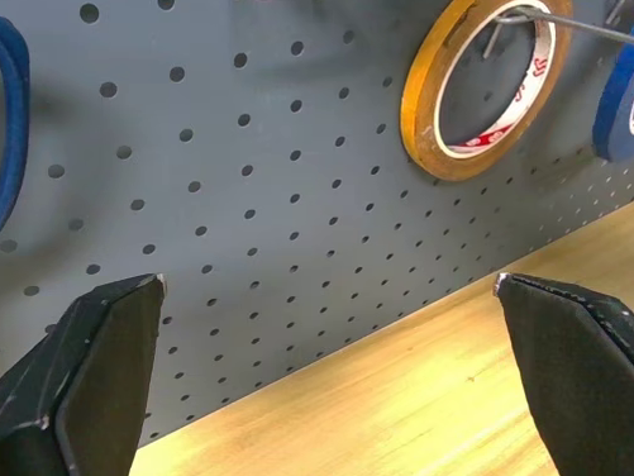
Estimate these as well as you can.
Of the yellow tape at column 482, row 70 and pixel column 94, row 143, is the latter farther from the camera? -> No
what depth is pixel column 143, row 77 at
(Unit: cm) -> Approximately 17 centimetres.
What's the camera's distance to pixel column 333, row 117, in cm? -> The camera is 22 centimetres from pixel column 333, row 117.
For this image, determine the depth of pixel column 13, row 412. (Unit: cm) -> 6 centimetres.
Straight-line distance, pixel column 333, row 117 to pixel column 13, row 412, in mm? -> Approximately 185 millimetres.
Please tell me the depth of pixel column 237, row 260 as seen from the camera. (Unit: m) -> Around 0.25 metres.
